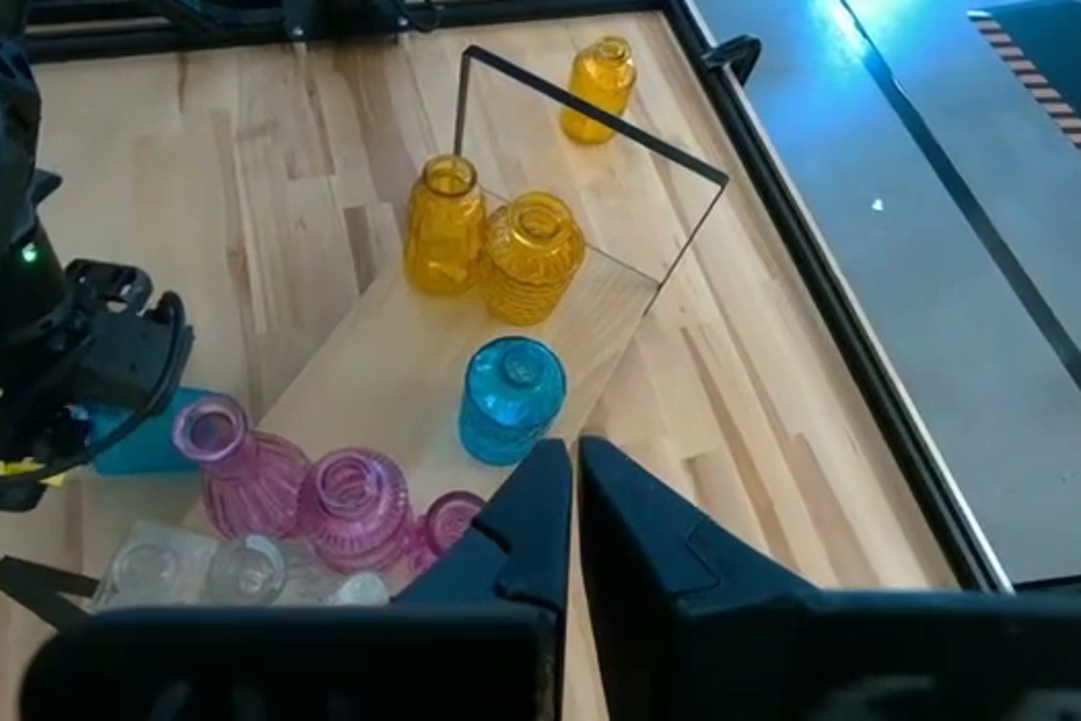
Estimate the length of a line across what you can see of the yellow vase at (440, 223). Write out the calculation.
True span: about 5.2 cm
Endpoints: (409, 221), (483, 228)
Span in pixels = sqrt((483 - 409)^2 + (228 - 221)^2) = 74 px
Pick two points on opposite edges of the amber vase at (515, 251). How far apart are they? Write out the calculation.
True span: about 6.7 cm
Endpoints: (484, 235), (570, 279)
Span in pixels = sqrt((570 - 484)^2 + (279 - 235)^2) = 97 px
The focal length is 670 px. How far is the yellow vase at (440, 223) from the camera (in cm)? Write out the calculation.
Distance from the camera = focal length * true span / span in pixels = 670 * 5.2 / 74 = 47.1 cm
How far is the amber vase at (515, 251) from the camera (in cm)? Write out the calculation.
Distance from the camera = focal length * true span / span in pixels = 670 * 6.7 / 97 = 46.3 cm
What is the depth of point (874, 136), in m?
1.981
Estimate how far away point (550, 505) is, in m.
0.078
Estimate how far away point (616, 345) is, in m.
0.530
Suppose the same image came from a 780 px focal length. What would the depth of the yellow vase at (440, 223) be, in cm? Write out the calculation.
Distance from the camera = focal length * true span / span in pixels = 780 * 5.2 / 74 = 54.8 cm
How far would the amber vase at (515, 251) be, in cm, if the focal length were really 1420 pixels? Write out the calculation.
Distance from the camera = focal length * true span / span in pixels = 1420 * 6.7 / 97 = 98.1 cm
